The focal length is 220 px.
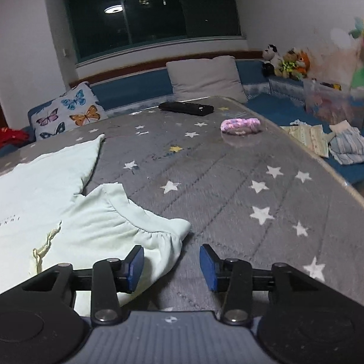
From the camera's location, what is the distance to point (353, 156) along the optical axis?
0.79 meters

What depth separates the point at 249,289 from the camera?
2.73 inches

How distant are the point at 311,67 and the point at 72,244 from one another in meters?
1.94

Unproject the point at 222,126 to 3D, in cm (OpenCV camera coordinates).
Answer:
(7.5, -10.3, 39.6)

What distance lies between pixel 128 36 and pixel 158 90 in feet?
3.71

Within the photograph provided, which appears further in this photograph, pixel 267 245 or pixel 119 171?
pixel 119 171

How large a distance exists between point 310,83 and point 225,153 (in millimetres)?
1355

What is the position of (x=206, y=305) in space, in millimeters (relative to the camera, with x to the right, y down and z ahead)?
(18, 84, 134)

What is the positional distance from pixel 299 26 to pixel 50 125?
2195 mm

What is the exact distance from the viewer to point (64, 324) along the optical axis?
0.04 meters

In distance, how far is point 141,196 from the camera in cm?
25.4

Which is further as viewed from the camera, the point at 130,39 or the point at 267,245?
the point at 130,39

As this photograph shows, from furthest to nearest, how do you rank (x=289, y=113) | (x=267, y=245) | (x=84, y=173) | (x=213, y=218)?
(x=289, y=113) > (x=84, y=173) > (x=213, y=218) > (x=267, y=245)

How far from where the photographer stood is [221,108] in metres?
0.52

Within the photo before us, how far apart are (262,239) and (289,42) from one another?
2090 millimetres

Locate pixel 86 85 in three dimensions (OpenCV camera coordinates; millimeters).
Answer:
(-800, -833, 1635)

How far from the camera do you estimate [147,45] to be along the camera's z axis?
2.20 m

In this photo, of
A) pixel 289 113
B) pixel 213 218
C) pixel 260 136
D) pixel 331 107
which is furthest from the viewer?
pixel 289 113

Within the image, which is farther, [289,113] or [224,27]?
[224,27]

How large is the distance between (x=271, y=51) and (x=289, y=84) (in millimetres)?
531

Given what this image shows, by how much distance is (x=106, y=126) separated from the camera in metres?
0.55

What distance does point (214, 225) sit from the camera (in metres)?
0.20

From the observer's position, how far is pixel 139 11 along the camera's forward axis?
206.0 centimetres
